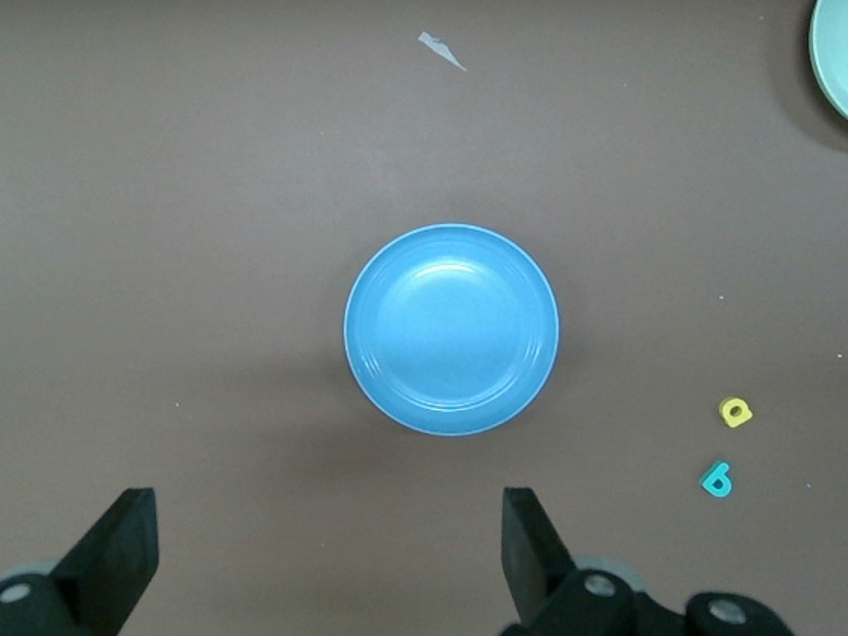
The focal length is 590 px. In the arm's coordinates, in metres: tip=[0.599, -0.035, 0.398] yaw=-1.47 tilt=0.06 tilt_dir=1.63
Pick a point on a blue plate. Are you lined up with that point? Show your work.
Blue plate: at (452, 314)
Where the gripper would land: (382, 308)
Offset right in the picture ≈ 0.066 m
Offset up in the picture ≈ -0.007 m
Picture right, in the arm's axes = (cos(yaw), sin(yaw)) = (cos(-1.47), sin(-1.47)) = (0.101, -0.995)
Picture up, in the arm's axes = (-sin(yaw), cos(yaw)) = (0.995, 0.101)
Move = offset right × picture right + offset up × picture up = 0.066 × (0.101, -0.995) + (-0.007) × (0.995, 0.101) = (0.000, -0.066) m
New position = tip + move = (0.599, -0.035) + (0.000, -0.066) = (0.599, -0.101) m
Length of the move = √(0.000² + (-0.066)²) = 0.066 m
Lined up (within 0.02 m)? 0.066 ≥ 0.02, so no
